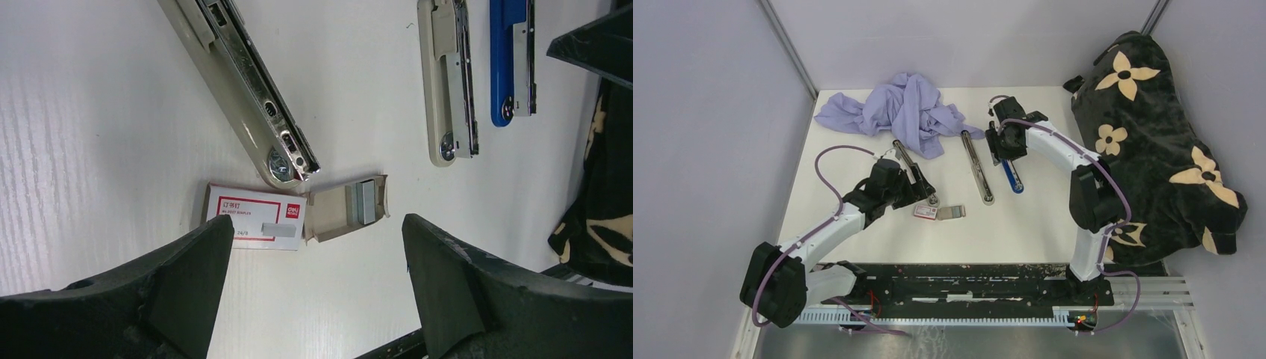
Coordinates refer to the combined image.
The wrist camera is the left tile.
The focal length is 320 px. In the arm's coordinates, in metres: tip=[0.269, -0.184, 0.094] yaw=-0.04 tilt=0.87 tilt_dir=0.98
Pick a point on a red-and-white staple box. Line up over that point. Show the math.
Red-and-white staple box: at (256, 216)
Going straight down, the gripper lands at: (258, 192)
Offset right in the picture ≈ -0.002 m
Offset up in the picture ≈ -0.016 m
Picture right, in the arm's axes = (cos(yaw), sin(yaw)) = (cos(-0.04), sin(-0.04)) = (0.999, -0.040)
Picture up, in the arm's axes = (-sin(yaw), cos(yaw)) = (0.040, 0.999)
Move = offset right * picture right + offset up * picture up = -0.002 * (0.999, -0.040) + (-0.016) * (0.040, 0.999) = (-0.003, -0.016) m
Target = tip + move = (0.269, -0.184) + (-0.003, -0.016) = (0.266, -0.200) m
Length of the move = sqrt((-0.003)^2 + (-0.016)^2) = 0.016 m
Lined up before moving (within 0.02 m)? 0.016 < 0.02, so yes
